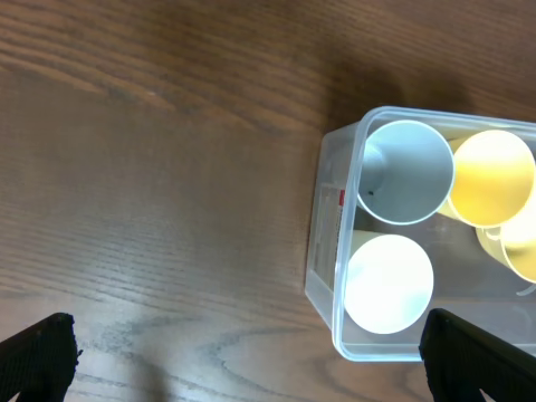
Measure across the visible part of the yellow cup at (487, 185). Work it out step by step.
Physical size ≈ 7.6 cm
Edges: (480, 226), (498, 129)
Apparent size = √((498 − 480)² + (226 − 129)²) = 99 px
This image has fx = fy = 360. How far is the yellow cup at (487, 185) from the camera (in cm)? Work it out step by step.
Depth = focal length × physical size / apparent size = 360 × 7.6 / 99 = 27.6 cm
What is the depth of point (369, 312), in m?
0.275
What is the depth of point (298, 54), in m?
0.332
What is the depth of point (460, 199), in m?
0.309
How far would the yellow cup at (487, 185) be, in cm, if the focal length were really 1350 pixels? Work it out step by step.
Depth = focal length × physical size / apparent size = 1350 × 7.6 / 99 = 103.6 cm
